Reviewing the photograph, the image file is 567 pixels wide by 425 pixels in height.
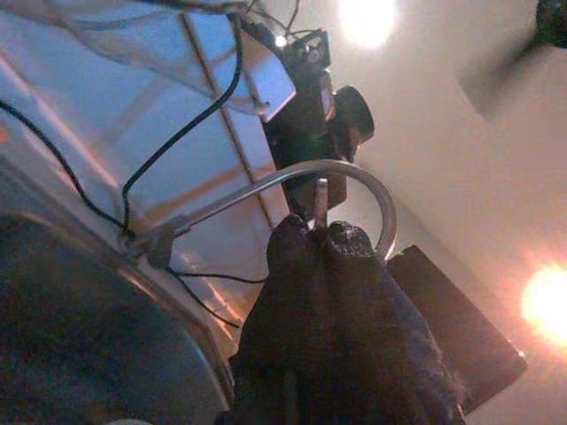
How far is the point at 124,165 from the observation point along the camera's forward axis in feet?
1.41

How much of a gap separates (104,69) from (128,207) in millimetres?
162

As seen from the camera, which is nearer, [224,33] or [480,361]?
[224,33]

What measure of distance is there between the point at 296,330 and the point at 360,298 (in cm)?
1.3

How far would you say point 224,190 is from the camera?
0.52 m

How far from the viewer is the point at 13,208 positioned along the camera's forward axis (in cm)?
28.2

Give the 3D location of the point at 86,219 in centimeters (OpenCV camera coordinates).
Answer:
(-21.4, 0.3, 38.7)

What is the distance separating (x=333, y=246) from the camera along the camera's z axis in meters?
0.08

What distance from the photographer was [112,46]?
1.069ft

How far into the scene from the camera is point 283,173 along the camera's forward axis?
484 millimetres

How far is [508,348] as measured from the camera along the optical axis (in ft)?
1.88

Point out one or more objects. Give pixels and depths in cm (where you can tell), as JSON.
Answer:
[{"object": "thin silver metal fork", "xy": [320, 199], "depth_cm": 10.2}, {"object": "curved chrome tap", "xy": [354, 176]}]

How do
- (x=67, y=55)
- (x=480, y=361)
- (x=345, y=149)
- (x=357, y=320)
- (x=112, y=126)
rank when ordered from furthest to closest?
(x=345, y=149)
(x=480, y=361)
(x=112, y=126)
(x=67, y=55)
(x=357, y=320)

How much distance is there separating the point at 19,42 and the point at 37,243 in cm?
17.6

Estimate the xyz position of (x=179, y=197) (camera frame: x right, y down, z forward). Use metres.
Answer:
(-0.146, -0.027, 0.500)

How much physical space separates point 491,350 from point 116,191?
608 millimetres

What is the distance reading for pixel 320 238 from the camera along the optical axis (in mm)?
85

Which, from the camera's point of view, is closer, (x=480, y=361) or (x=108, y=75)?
(x=108, y=75)
